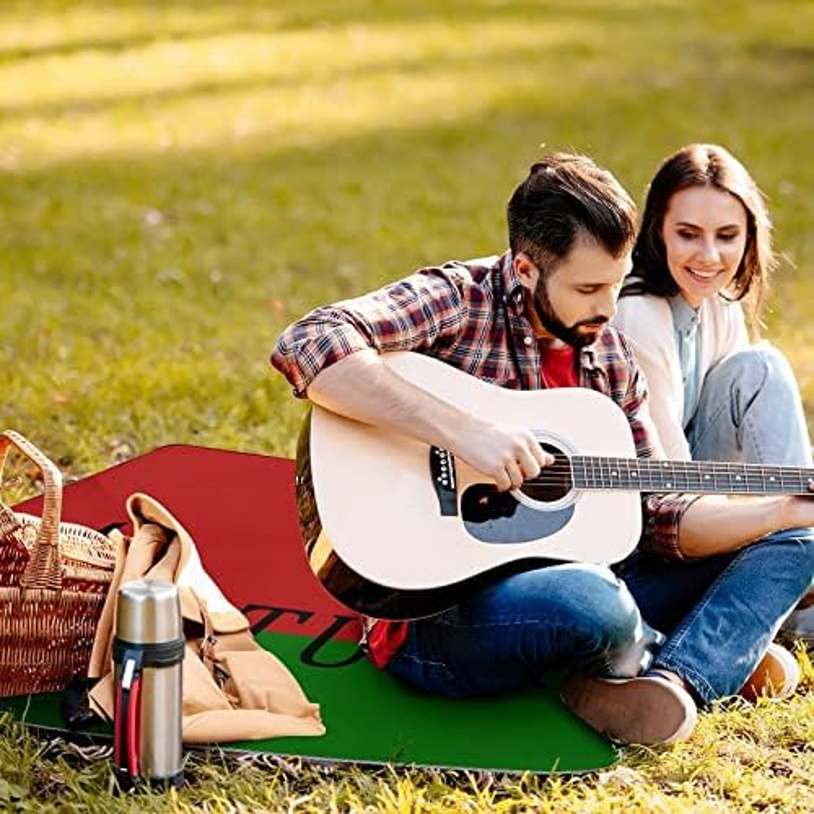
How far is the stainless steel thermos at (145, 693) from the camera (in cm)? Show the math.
Edge pixels: (148, 579), (148, 782)
Real size across the line of sight ≈ 38.6 cm
Size in the image = 782 − 579 = 203 px
Focal length ≈ 1550 px
Distance from the camera = focal length × real size ÷ size in the image = 1550 × 38.6 ÷ 203 = 294.7 cm
